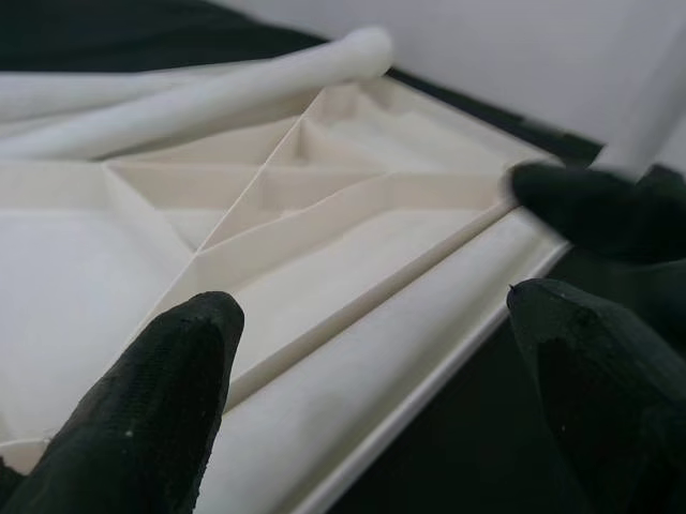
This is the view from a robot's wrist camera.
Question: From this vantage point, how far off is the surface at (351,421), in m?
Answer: Approx. 0.160 metres.

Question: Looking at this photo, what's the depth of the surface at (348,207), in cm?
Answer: Approx. 27.0 centimetres.

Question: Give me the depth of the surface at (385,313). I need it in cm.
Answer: Approx. 20.1 centimetres.

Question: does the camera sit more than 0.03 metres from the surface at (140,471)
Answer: Yes.

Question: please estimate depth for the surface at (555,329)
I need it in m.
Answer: Approx. 0.078 metres.

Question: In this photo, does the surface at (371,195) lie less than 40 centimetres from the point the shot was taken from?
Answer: Yes.

